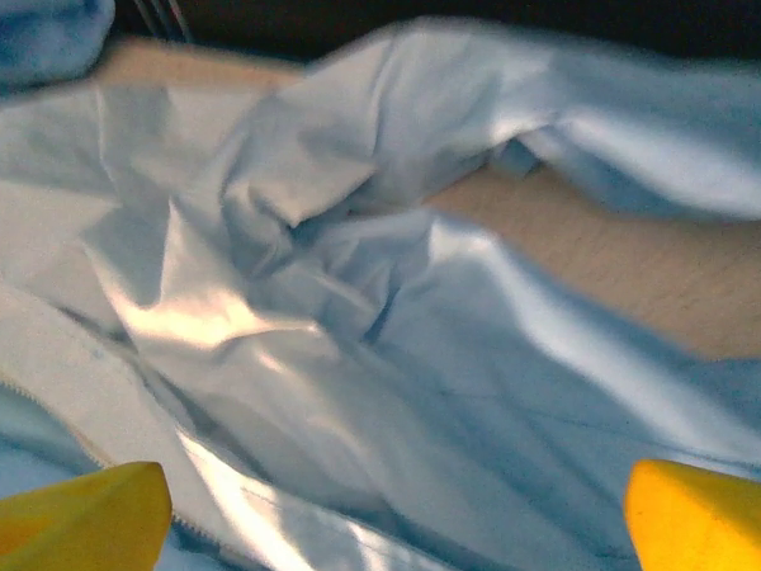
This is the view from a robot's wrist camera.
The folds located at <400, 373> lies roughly 143 mm from the fingertips.
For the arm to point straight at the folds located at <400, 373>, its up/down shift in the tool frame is 63 mm down.
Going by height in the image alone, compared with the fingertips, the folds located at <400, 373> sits higher.
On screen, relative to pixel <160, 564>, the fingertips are higher.
